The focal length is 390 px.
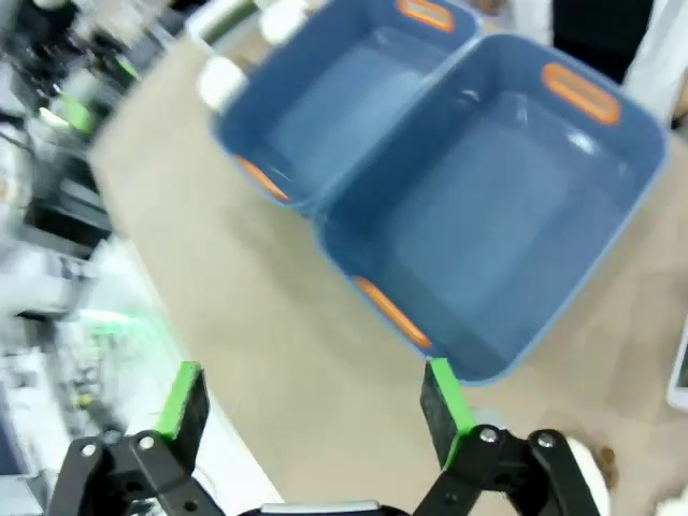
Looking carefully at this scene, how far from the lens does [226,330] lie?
462 mm

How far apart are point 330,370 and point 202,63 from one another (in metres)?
0.618

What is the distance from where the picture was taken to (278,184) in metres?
0.462

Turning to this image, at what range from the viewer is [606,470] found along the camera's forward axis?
251 mm

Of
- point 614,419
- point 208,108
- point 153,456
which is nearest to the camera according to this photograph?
point 153,456

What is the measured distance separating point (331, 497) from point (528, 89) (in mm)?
470

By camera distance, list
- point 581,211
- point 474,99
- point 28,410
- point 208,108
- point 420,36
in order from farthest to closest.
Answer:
point 28,410, point 208,108, point 420,36, point 474,99, point 581,211

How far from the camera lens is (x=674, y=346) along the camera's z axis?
0.259 m

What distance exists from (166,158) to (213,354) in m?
0.359

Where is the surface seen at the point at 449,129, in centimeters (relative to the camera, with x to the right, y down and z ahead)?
(10.8, -14.0, 37.4)

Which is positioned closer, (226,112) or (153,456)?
(153,456)

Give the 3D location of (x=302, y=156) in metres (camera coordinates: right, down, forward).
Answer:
(-0.053, -0.137, 0.472)

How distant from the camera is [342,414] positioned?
377 millimetres

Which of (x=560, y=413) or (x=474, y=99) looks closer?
(x=560, y=413)

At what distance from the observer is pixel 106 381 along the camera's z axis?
2.437 feet

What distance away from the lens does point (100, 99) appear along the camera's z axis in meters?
1.275

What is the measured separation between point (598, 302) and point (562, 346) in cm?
5.3

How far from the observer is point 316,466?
14.65 inches

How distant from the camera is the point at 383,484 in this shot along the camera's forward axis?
340mm

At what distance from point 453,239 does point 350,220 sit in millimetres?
102

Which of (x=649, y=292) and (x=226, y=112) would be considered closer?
(x=649, y=292)

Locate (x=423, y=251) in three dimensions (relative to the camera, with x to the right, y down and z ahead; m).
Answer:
(0.077, -0.015, 0.380)

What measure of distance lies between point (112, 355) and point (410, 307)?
715mm
